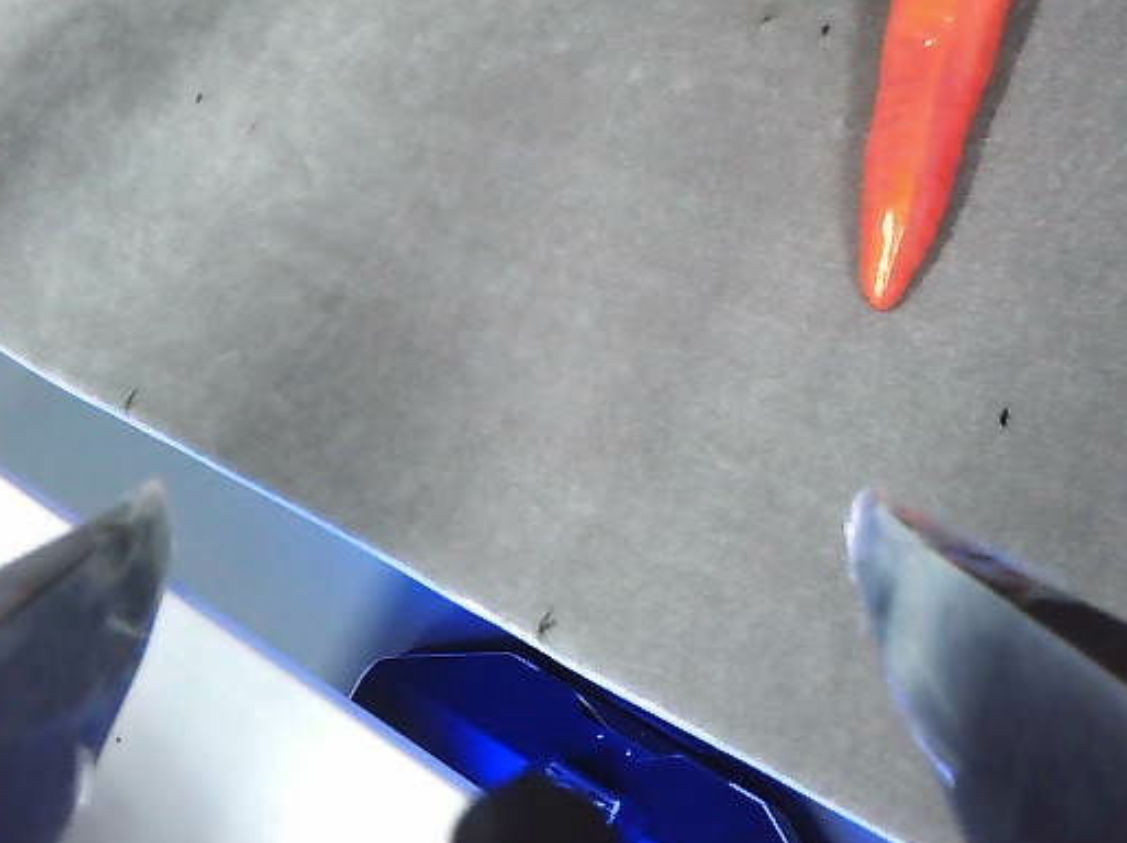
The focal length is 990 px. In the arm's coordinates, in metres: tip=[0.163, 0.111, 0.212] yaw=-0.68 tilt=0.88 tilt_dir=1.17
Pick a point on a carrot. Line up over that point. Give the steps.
Carrot: at (932, 88)
Spot straight below the gripper: (722, 691)
Offset right in the image ≈ 0.090 m
Offset up in the image ≈ 0.183 m
Image right, in the arm's axes = (cos(yaw), sin(yaw)) = (cos(-0.68), sin(-0.68)) = (0.778, -0.629)
Image up, in the arm's axes = (-sin(yaw), cos(yaw)) = (0.629, 0.778)
Move = offset right × image right + offset up × image up = 0.090 × (0.778, -0.629) + 0.183 × (0.629, 0.778) = (0.185, 0.086) m
Goal = tip + move = (0.163, 0.111) + (0.185, 0.086) = (0.348, 0.197) m
Length of the move = √(0.185² + 0.086²) = 0.204 m
Lined up already (within 0.02 m)? 0.204 ≥ 0.02, so no
